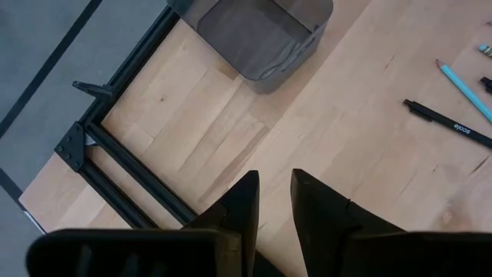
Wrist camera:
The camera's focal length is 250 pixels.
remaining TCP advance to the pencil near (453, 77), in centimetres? About 23.6cm along the axis.
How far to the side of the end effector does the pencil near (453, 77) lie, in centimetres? 25.9cm to the right, more or less.
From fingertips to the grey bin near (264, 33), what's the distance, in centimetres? It's 33.0cm.
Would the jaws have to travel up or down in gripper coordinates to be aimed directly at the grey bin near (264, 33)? Go up.
